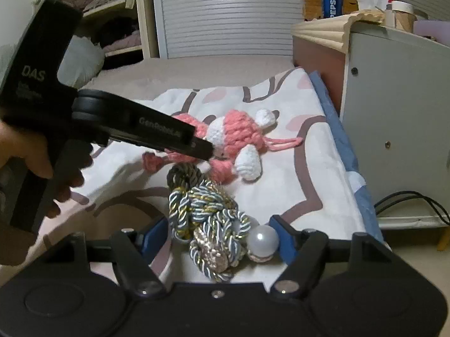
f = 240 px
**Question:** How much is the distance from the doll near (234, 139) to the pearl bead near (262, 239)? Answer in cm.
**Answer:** Approx. 12.1 centimetres

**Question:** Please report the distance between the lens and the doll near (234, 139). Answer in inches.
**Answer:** Approx. 8.5 inches

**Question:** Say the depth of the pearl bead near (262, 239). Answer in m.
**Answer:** Approx. 0.112 metres

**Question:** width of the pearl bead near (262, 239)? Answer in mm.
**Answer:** Approx. 17 millimetres

